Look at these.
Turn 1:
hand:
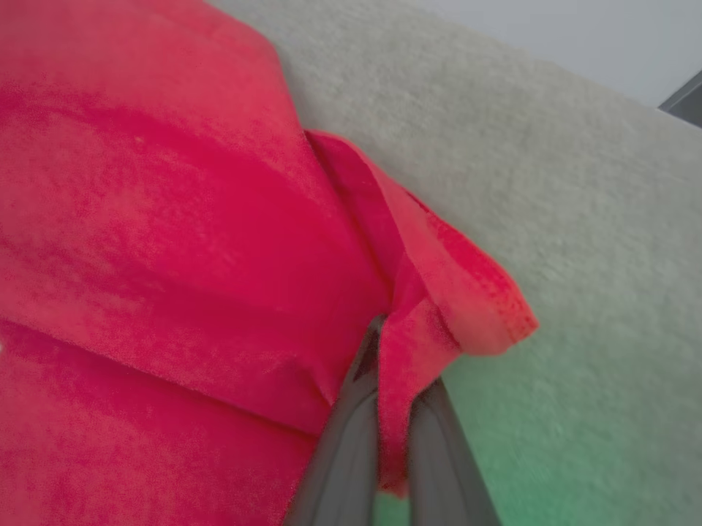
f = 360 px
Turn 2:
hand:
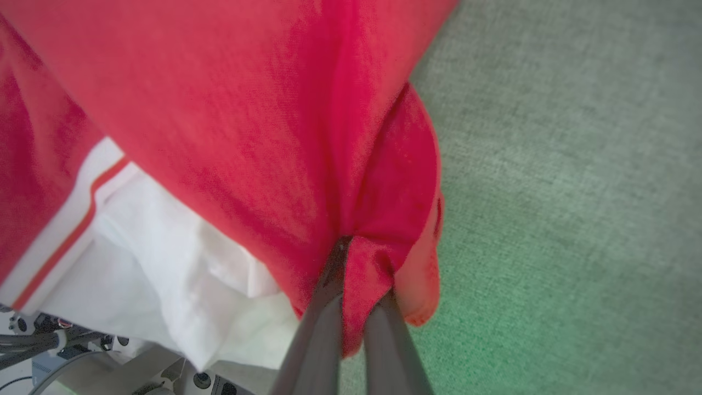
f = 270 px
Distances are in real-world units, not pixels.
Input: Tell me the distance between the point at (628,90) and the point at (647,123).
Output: 1.2 centimetres
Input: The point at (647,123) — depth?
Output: 7.6 centimetres
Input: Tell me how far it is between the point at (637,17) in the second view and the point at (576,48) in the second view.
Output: 1.7 centimetres
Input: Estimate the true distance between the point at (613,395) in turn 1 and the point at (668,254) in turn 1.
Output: 6.6 centimetres
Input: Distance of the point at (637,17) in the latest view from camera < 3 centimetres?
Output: No
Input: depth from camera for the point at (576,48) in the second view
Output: 7.6 centimetres
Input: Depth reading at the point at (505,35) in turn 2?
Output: 7.9 centimetres
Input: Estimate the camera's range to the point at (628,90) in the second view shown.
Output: 7.6 centimetres
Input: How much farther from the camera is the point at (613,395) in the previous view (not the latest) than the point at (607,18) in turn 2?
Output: 5.0 centimetres
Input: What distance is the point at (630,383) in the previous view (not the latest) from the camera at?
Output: 12.3 centimetres
